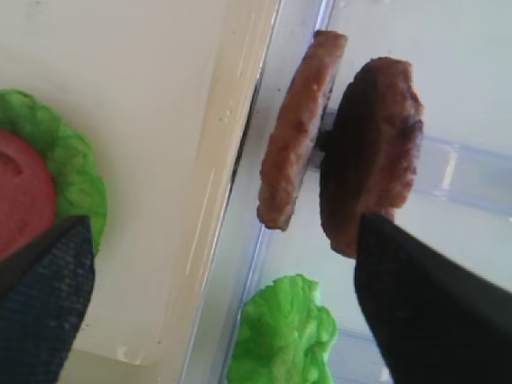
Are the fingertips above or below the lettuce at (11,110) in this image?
below
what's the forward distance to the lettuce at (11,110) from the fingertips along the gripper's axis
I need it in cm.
about 12.0 centimeters
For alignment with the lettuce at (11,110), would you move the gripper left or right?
left
